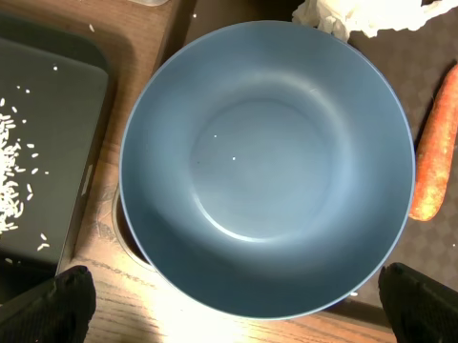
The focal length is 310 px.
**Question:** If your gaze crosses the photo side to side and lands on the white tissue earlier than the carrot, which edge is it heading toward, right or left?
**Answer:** right

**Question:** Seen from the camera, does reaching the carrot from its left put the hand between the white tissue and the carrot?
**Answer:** yes

